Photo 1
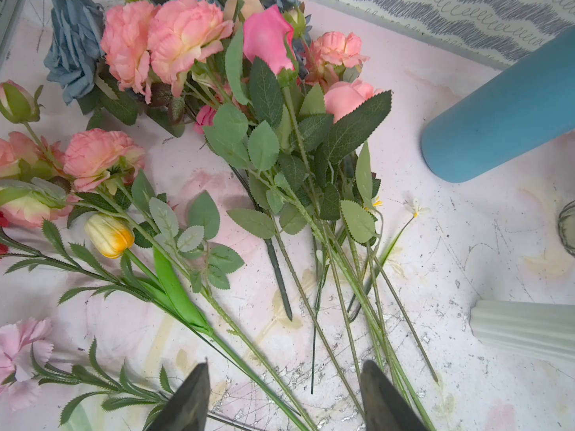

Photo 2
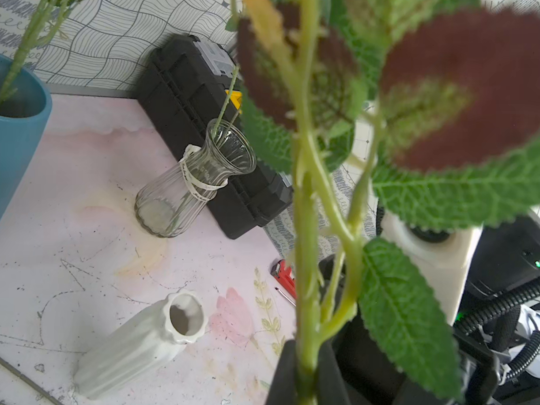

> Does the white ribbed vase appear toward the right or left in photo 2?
left
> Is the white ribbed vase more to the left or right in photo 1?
right
